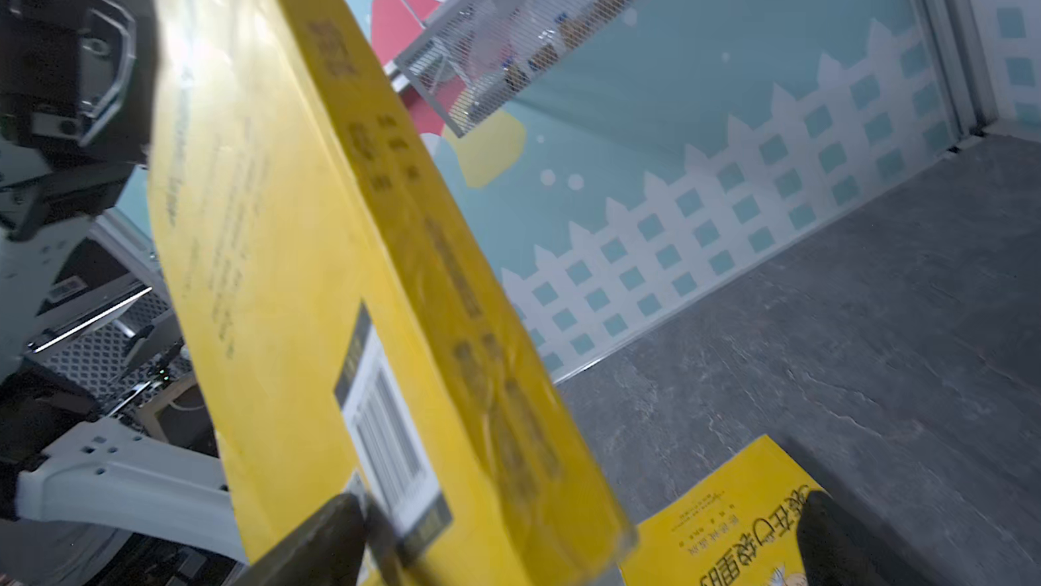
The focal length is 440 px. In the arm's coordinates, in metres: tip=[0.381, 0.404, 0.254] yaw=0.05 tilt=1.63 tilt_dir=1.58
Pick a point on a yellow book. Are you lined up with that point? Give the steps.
Yellow book: pixel (371, 373)
Going straight down, the gripper lands at: (586, 526)
Error right in the picture ≈ -0.015 m
Error up in the picture ≈ 0.002 m
Picture right, in the arm's axes = (cos(yaw), sin(yaw)) = (cos(0.05), sin(0.05)) = (0.999, 0.050)
Picture up, in the arm's axes = (-sin(yaw), cos(yaw)) = (-0.050, 0.999)
Move = error right × picture right + error up × picture up = -0.015 × (0.999, 0.050) + 0.002 × (-0.050, 0.999) = (-0.015, 0.001) m
New position = tip + move = (0.381, 0.404) + (-0.015, 0.001) = (0.366, 0.405) m
Distance to move = √((-0.015)² + 0.001²) = 0.015 m
Lined up (within 0.02 m)? 0.015 < 0.02, so yes
